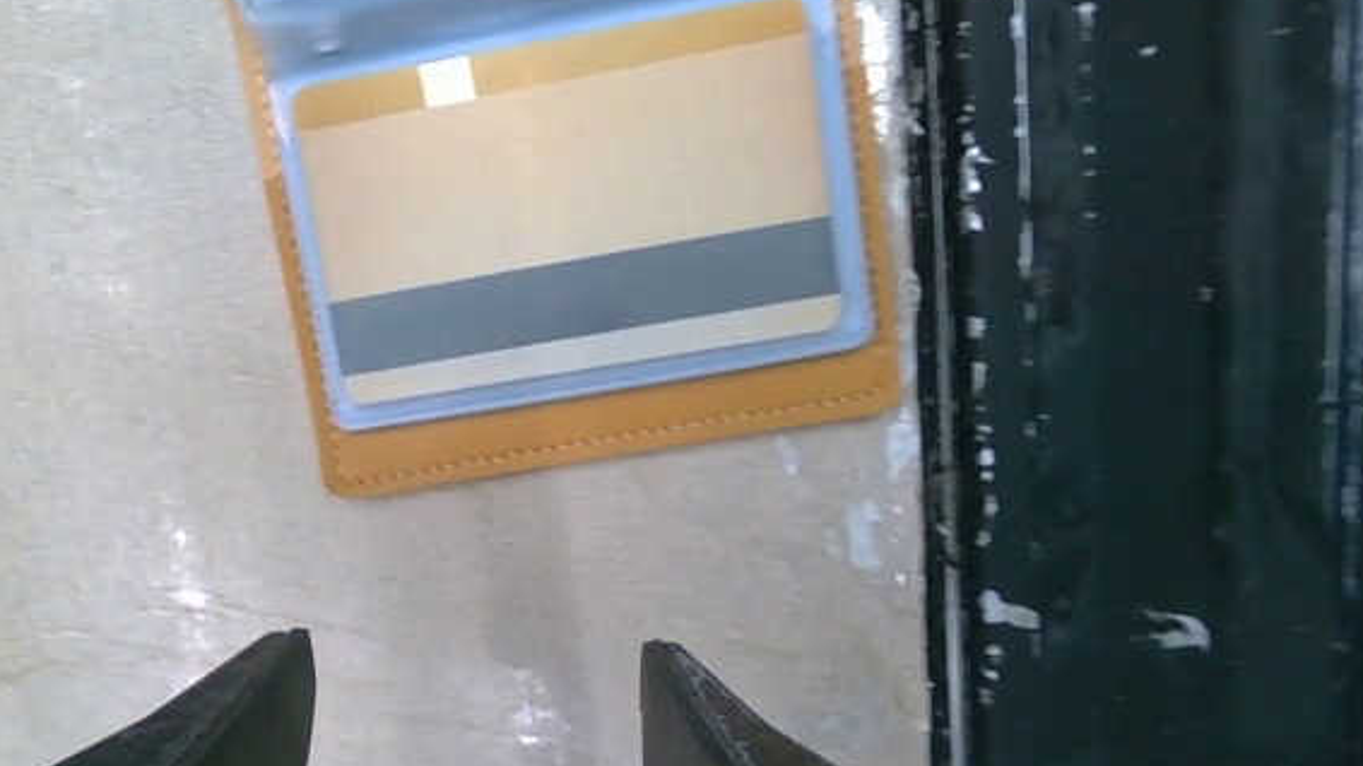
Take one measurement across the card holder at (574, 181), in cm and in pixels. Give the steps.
Real size: about 10.3 cm
Edges: (270, 205), (864, 108)
Apparent size = sqrt((864 - 270)^2 + (205 - 108)^2) = 602 px
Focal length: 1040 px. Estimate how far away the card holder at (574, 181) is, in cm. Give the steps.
Distance = focal length * real size / apparent size = 1040 * 10.3 / 602 = 17.8 cm
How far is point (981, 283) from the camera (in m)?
0.177
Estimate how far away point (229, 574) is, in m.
0.198
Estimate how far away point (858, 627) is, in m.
0.193
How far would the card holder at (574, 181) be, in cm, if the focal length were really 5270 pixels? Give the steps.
Distance = focal length * real size / apparent size = 5270 * 10.3 / 602 = 90.2 cm
